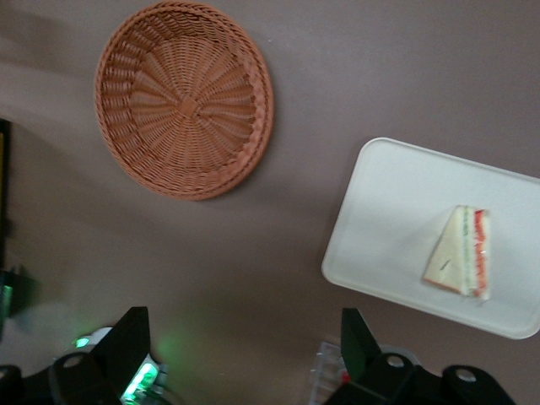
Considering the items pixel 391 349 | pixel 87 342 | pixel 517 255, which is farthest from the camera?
pixel 87 342

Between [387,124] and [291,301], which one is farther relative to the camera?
[291,301]

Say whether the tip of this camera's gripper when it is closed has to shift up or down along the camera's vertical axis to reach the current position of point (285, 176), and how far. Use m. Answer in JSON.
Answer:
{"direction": "up", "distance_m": 0.103}

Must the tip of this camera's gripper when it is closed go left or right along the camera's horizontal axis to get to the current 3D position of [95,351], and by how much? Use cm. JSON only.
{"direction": "left", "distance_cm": 4.9}

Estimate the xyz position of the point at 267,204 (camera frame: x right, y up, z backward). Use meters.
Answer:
(-0.008, 0.004, -0.573)

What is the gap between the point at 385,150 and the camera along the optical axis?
1.689 ft

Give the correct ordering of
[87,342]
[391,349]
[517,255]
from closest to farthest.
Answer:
[517,255] → [391,349] → [87,342]

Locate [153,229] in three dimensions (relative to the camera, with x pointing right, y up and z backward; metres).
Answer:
(-0.229, -0.043, -0.626)

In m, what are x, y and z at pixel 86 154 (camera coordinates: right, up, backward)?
(-0.348, 0.097, -0.609)

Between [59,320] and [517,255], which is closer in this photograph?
[517,255]

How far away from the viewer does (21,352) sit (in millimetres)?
777

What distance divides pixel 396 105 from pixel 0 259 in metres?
0.853

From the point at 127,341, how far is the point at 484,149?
541mm

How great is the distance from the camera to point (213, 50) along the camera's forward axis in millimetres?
510

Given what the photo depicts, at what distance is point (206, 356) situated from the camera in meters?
0.685

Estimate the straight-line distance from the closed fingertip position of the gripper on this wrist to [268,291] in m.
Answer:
0.468

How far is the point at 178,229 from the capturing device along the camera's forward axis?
61.7 centimetres

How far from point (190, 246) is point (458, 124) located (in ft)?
1.631

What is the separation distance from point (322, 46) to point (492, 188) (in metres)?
0.339

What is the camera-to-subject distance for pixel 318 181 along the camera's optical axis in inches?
21.54

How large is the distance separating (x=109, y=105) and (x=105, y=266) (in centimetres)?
32.6

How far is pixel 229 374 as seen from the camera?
688mm

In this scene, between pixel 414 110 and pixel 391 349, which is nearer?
pixel 414 110

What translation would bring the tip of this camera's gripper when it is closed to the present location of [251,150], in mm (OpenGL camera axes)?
(-21, 140, -345)

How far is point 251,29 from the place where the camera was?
501mm

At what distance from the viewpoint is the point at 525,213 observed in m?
0.503

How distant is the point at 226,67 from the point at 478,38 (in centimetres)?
36.5
